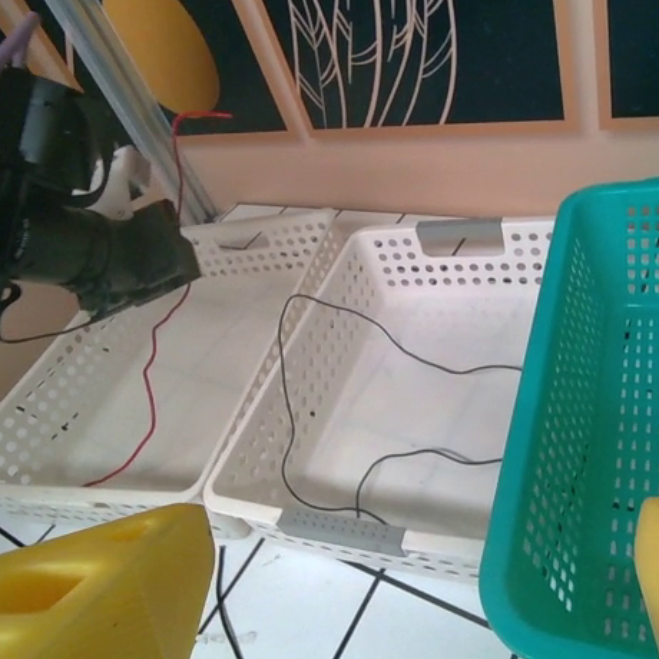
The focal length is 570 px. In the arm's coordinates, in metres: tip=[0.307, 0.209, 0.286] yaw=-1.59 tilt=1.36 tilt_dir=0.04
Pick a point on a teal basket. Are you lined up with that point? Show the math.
Teal basket: pixel (525, 446)
Where the gripper would land, going straight down: below the picture
Offset right in the picture ≈ 0.013 m
Offset up in the picture ≈ 0.137 m
Picture right, in the arm's axes = (cos(yaw), sin(yaw)) = (cos(-1.59), sin(-1.59)) = (-0.019, -1.000)
Picture up, in the arm's axes = (-sin(yaw), cos(yaw)) = (1.000, -0.019)
Move = offset right × picture right + offset up × picture up = 0.013 × (-0.019, -1.000) + 0.137 × (1.000, -0.019) = (0.137, -0.016) m
Target = tip + move = (0.307, 0.209) + (0.137, -0.016) = (0.444, 0.193) m
Distance to move = √(0.137² + (-0.016)²) = 0.138 m
Lined up (within 0.02 m)? 0.138 ≥ 0.02, so no
